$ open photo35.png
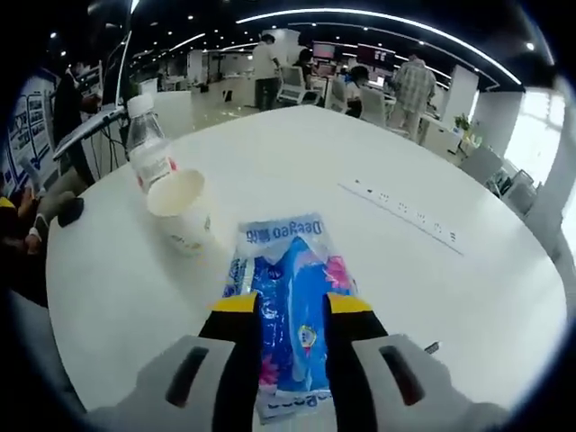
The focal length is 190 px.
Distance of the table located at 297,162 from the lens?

About 0.388 metres from the camera.

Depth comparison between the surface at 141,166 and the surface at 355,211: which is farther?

It would be the surface at 355,211.

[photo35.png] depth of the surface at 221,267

The depth is 0.197 metres.

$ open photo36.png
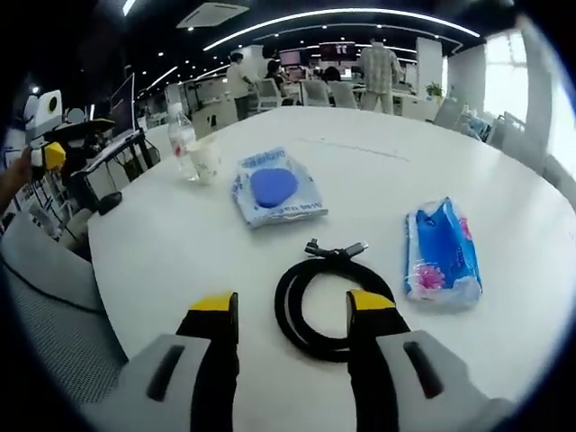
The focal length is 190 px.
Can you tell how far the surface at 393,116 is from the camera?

0.761 metres from the camera.

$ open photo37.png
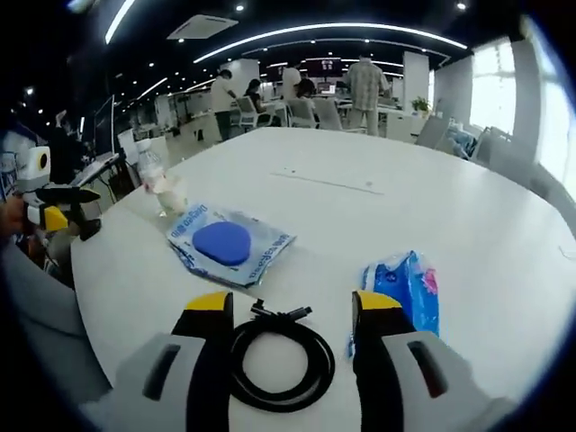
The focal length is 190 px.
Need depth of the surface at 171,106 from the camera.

About 4.415 metres from the camera.

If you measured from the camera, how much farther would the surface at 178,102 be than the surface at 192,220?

4.154 metres more distance.

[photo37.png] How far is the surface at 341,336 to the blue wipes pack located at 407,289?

Best guess: 0.086 metres.

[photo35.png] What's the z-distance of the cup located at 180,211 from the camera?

Approximately 0.148 metres.

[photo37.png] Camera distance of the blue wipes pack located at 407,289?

Maybe 0.165 metres.

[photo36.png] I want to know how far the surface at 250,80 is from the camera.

2.811 metres or so.

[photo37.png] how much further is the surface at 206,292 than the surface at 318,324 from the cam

Estimated 0.036 metres.

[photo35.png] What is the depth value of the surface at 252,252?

Its depth is about 0.203 metres.

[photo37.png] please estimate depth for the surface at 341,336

It's about 0.165 metres away.

